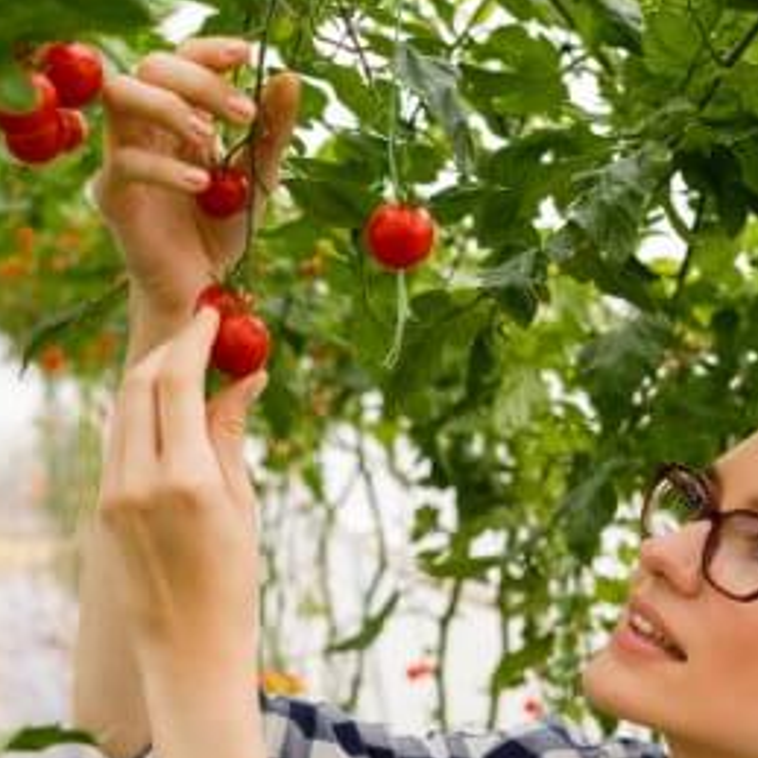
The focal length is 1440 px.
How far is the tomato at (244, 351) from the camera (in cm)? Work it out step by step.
Endpoints: (238, 312), (238, 381)
Real span ≈ 3.5 cm
Span in pixels = 381 - 312 = 69 px
Depth = focal length × real span / span in pixels = 1440 × 3.5 / 69 = 73.0 cm
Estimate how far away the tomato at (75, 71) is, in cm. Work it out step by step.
Endpoints: (72, 42), (72, 109)
Real span ≈ 2.9 cm
Span in pixels = 109 - 42 = 67 px
Depth = focal length × real span / span in pixels = 1440 × 2.9 / 67 = 62.3 cm
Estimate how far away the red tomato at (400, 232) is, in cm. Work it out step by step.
Endpoints: (363, 237), (437, 237)
Real span ≈ 3.4 cm
Span in pixels = 437 - 363 = 74 px
Depth = focal length × real span / span in pixels = 1440 × 3.4 / 74 = 66.2 cm
